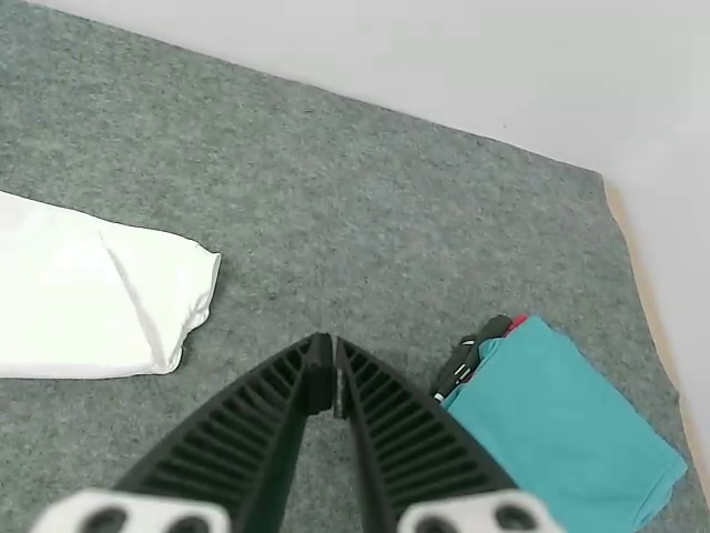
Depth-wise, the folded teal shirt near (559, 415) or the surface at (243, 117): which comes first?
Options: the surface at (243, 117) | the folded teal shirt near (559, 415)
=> the folded teal shirt near (559, 415)
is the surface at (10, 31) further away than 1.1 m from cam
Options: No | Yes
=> No
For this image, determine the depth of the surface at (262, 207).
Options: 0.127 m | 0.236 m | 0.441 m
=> 0.441 m
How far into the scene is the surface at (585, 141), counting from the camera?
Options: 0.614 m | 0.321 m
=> 0.614 m
